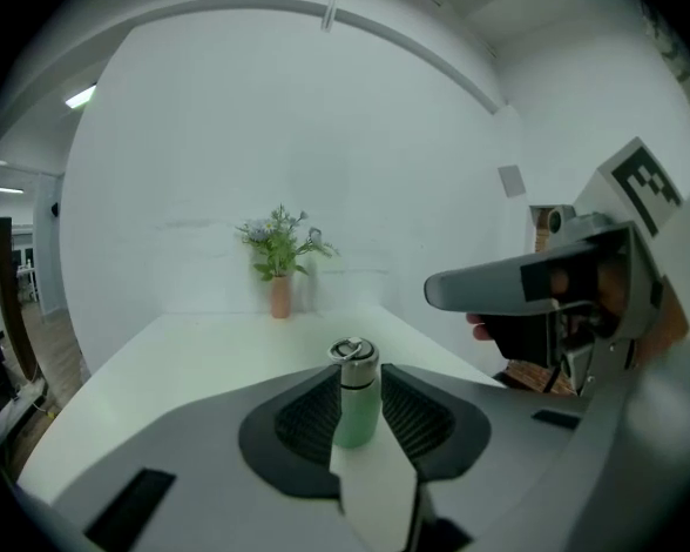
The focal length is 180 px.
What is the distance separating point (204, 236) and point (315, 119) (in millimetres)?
518

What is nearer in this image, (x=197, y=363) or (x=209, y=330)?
(x=197, y=363)

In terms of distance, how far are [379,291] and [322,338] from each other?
0.33 meters

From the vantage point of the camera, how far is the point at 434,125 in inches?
25.19

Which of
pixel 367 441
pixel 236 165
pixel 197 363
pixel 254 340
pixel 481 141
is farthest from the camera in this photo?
pixel 481 141

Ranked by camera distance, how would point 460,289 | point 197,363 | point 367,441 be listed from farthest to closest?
1. point 197,363
2. point 367,441
3. point 460,289

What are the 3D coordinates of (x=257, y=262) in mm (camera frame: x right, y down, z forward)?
(-234, -37, 450)

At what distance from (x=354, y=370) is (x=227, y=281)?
0.51 meters

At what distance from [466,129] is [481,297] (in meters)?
1.23

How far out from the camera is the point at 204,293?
477 mm

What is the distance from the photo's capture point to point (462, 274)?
2.97 inches

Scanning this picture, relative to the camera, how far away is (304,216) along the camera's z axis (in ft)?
1.32

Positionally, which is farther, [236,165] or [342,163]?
[342,163]

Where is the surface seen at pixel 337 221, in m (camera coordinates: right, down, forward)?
(-0.026, -0.184, 0.582)

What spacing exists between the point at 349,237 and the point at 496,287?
56.6cm

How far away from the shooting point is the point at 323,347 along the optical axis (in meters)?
0.41

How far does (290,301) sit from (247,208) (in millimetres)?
317

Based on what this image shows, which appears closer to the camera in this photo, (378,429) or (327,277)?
(378,429)

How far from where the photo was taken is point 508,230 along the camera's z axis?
962 millimetres

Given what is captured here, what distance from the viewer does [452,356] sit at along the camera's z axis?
363 mm

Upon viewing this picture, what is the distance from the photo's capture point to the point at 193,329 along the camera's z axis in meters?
0.39

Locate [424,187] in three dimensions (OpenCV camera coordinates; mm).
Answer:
(336, -384, 675)

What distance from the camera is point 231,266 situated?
1.623 feet
